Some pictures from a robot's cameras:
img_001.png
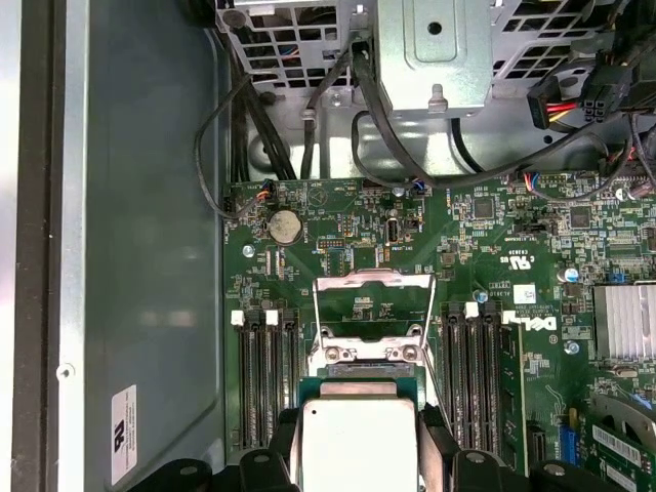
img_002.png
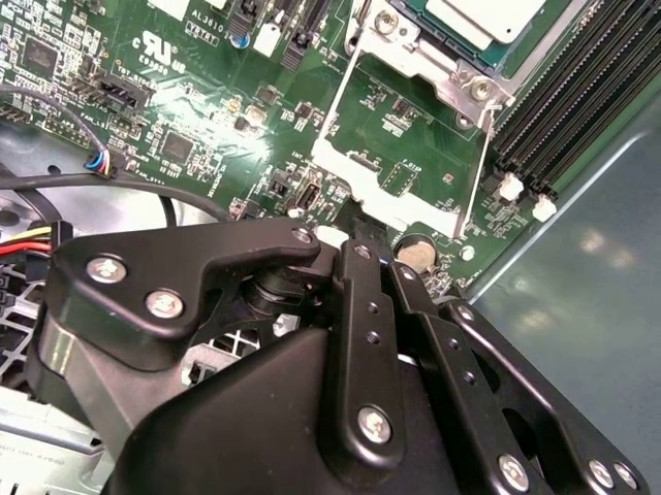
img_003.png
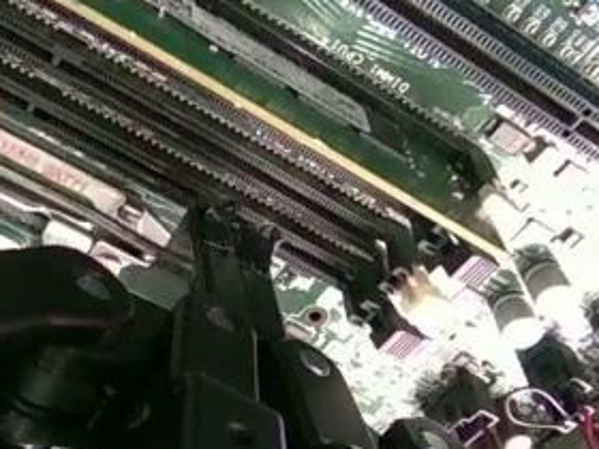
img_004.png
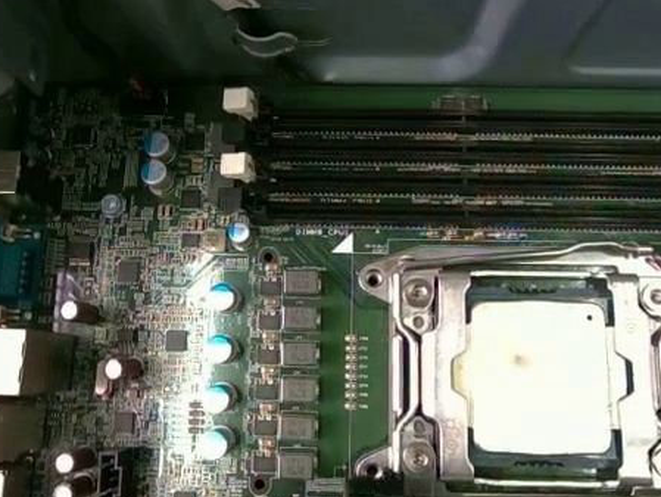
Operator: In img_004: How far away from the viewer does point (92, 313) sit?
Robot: 17.3 cm
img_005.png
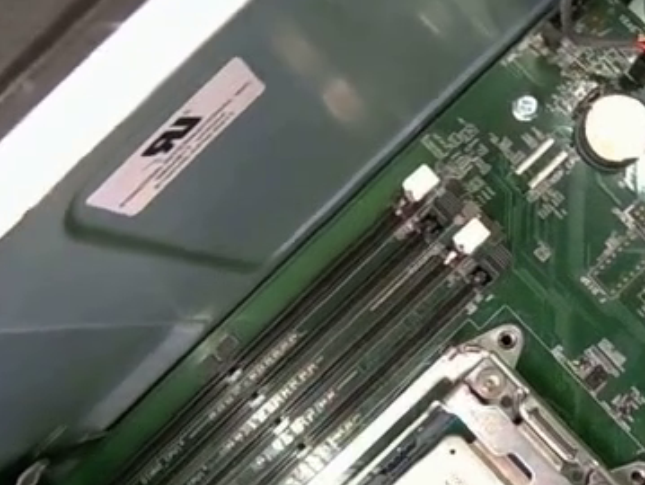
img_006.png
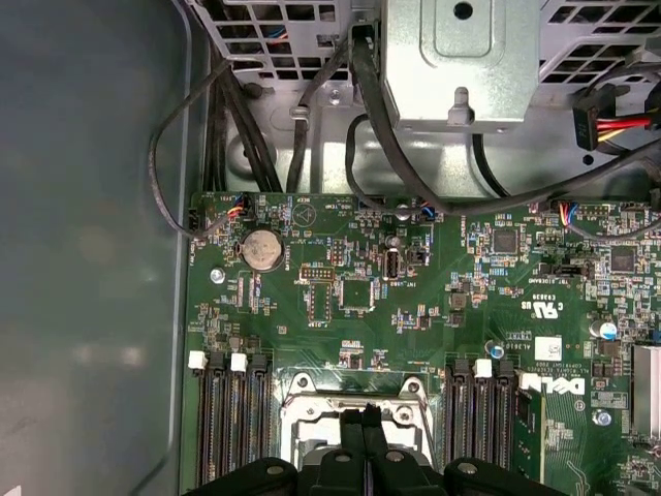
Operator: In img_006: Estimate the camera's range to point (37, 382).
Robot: 11.7 cm
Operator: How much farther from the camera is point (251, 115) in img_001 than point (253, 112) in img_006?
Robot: 3.5 cm
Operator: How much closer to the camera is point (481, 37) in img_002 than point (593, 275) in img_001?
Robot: 9.4 cm
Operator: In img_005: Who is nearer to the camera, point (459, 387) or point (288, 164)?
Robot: Point (288, 164)
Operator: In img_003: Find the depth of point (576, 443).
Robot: 19.9 cm
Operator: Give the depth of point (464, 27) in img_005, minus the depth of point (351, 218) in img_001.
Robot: -8.0 cm
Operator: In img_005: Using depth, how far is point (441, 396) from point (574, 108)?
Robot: 9.5 cm
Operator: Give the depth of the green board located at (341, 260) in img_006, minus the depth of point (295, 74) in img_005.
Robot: 8.7 cm
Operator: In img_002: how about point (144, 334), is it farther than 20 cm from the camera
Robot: No
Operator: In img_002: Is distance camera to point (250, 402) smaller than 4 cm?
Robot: No
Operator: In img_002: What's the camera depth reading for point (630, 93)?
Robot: 16.6 cm
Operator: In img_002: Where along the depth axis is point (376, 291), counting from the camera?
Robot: 10.6 cm
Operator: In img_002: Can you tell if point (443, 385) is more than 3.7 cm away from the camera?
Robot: Yes
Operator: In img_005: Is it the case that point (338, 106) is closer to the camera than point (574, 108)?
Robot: Yes
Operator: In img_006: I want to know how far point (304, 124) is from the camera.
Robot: 22.8 cm
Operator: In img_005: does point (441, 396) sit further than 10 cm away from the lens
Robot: Yes
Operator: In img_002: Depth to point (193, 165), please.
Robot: 18.1 cm
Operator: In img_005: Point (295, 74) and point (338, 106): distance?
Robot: 3.1 cm
